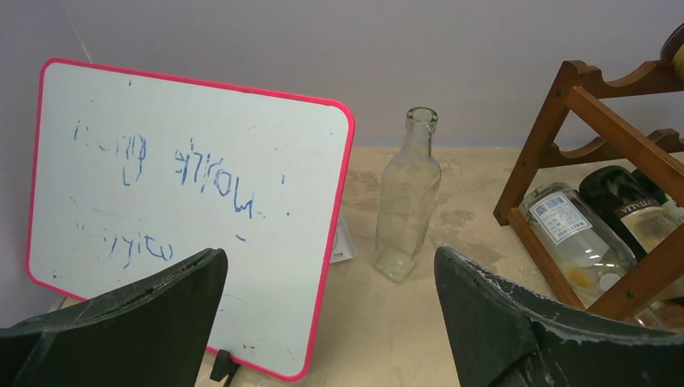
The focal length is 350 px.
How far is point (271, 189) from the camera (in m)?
0.359
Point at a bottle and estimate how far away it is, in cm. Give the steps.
Location: (411, 175)
Edges: (380, 187), (435, 200)
Apparent size = √((435 - 380)² + (200 - 187)²) = 57 px
Actual size ≈ 6.3 cm
Distance = focal length × actual size / apparent size = 350 × 6.3 / 57 = 38.7 cm
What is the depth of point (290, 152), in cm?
35.0
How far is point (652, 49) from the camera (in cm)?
57.7
